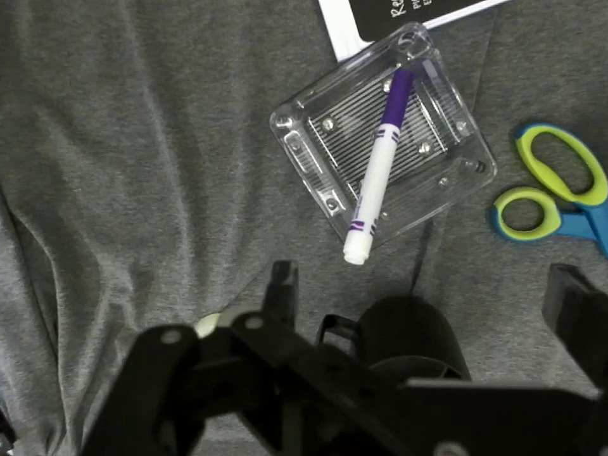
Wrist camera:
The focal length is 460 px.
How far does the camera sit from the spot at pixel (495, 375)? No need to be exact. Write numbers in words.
Three hundred eighty-three millimetres.
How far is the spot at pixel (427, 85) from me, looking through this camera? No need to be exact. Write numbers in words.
Three hundred seventeen millimetres.
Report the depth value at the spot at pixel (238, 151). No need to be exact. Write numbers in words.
Three hundred fifty-five millimetres.
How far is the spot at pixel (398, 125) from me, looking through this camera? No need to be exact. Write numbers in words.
Two hundred ninety-eight millimetres.
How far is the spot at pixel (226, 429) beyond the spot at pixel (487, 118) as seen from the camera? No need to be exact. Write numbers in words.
Ninety-one millimetres.
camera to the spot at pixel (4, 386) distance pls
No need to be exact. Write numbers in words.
Three hundred ninety-seven millimetres.
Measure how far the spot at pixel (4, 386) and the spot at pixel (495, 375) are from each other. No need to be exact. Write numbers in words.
Four hundred five millimetres.
